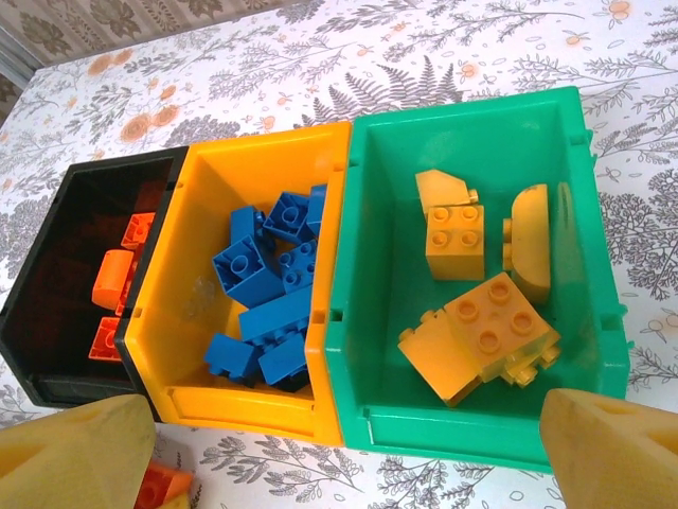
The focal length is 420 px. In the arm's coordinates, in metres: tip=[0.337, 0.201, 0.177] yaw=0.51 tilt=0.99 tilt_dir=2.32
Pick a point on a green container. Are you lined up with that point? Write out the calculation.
Green container: at (466, 440)
Where the gripper would land if lowered straight down: (434, 448)
Offset right in the image ≈ 0.015 m
Offset up in the image ≈ 0.003 m
Image right, in the arm's axes = (cos(yaw), sin(yaw)) = (cos(0.51), sin(0.51)) = (0.873, 0.488)
Image up, in the arm's axes = (-sin(yaw), cos(yaw)) = (-0.488, 0.873)
Move = offset right * image right + offset up * image up = 0.015 * (0.873, 0.488) + 0.003 * (-0.488, 0.873) = (0.012, 0.010) m
Target = tip + move = (0.337, 0.201) + (0.012, 0.010) = (0.349, 0.211) m
Length of the move = sqrt(0.012^2 + 0.010^2) = 0.016 m
Lined up (within 0.02 m)? 0.016 < 0.02, so yes
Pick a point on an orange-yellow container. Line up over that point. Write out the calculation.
Orange-yellow container: at (233, 408)
Where the gripper would land if lowered straight down: (434, 448)
Offset right in the image ≈ -0.109 m
Offset up in the image ≈ 0.025 m
Image right, in the arm's axes = (cos(yaw), sin(yaw)) = (cos(0.51), sin(0.51)) = (0.873, 0.488)
Image up, in the arm's axes = (-sin(yaw), cos(yaw)) = (-0.488, 0.873)
Move = offset right * image right + offset up * image up = -0.109 * (0.873, 0.488) + 0.025 * (-0.488, 0.873) = (-0.107, -0.031) m
Target = tip + move = (0.337, 0.201) + (-0.107, -0.031) = (0.230, 0.170) m
Length of the move = sqrt((-0.107)^2 + (-0.031)^2) = 0.111 m
Lined up before the move (within 0.02 m)? 0.111 >= 0.02, so no
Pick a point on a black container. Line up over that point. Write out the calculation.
Black container: at (42, 318)
Where the gripper would land if lowered straight down: (434, 448)
Offset right in the image ≈ -0.266 m
Offset up in the image ≈ 0.095 m
Image right, in the arm's axes = (cos(yaw), sin(yaw)) = (cos(0.51), sin(0.51)) = (0.873, 0.488)
Image up, in the arm's axes = (-sin(yaw), cos(yaw)) = (-0.488, 0.873)
Move = offset right * image right + offset up * image up = -0.266 * (0.873, 0.488) + 0.095 * (-0.488, 0.873) = (-0.279, -0.047) m
Target = tip + move = (0.337, 0.201) + (-0.279, -0.047) = (0.058, 0.154) m
Length of the move = sqrt((-0.279)^2 + (-0.047)^2) = 0.283 m
Lined up before the move (within 0.02 m)? 0.283 >= 0.02, so no
